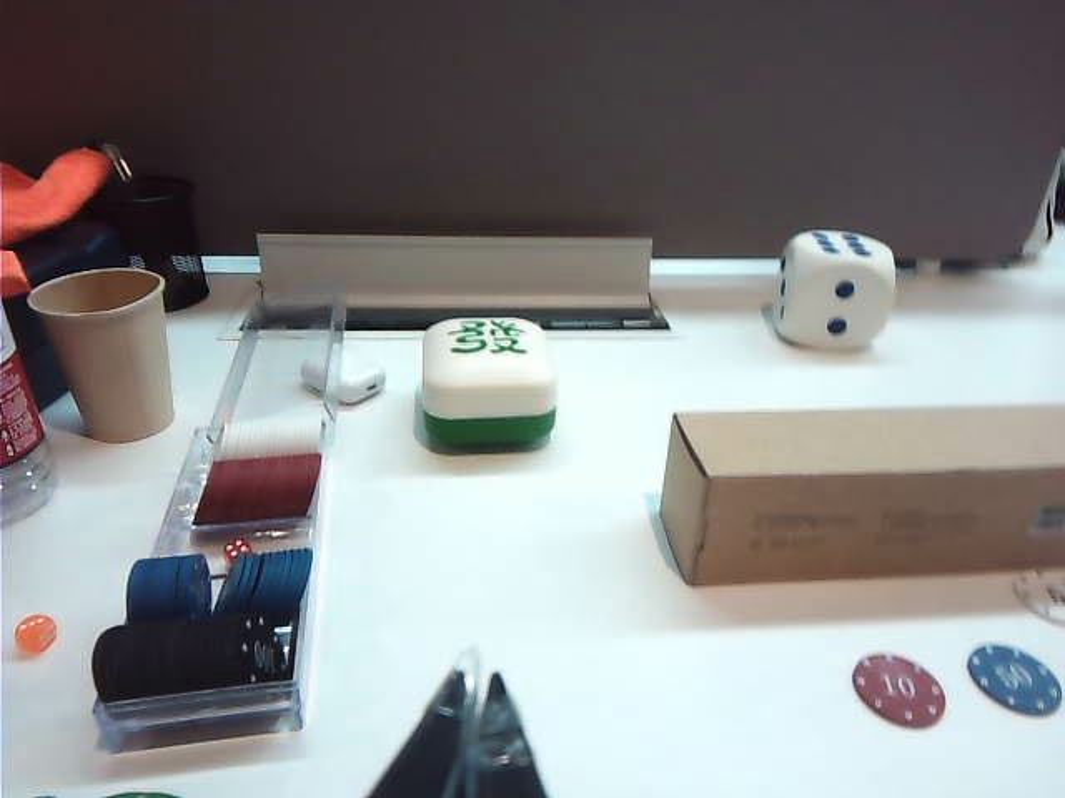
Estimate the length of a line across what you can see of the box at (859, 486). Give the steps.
Physical size ≈ 9.1 cm
Endpoints: (858, 409), (861, 576)
Size in the image = √((861 - 858)² + (576 - 409)²) = 167 px
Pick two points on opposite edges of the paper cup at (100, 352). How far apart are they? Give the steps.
Physical size ≈ 11.2 cm
Endpoints: (94, 269), (108, 443)
Size in the image = √((108 - 94)² + (443 - 269)²) = 175 px
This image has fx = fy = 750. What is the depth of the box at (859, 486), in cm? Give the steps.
Depth = focal length × physical size / size in the image = 750 × 9.1 / 167 = 40.9 cm
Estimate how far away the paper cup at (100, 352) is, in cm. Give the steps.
Depth = focal length × physical size / size in the image = 750 × 11.2 / 175 = 48.0 cm
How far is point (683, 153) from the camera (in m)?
0.72
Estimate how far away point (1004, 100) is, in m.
0.72
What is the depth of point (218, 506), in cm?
39.5
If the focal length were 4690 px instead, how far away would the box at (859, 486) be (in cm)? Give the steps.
Depth = focal length × physical size / size in the image = 4690 × 9.1 / 167 = 255.6 cm
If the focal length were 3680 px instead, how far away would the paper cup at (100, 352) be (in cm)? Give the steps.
Depth = focal length × physical size / size in the image = 3680 × 11.2 / 175 = 235.5 cm
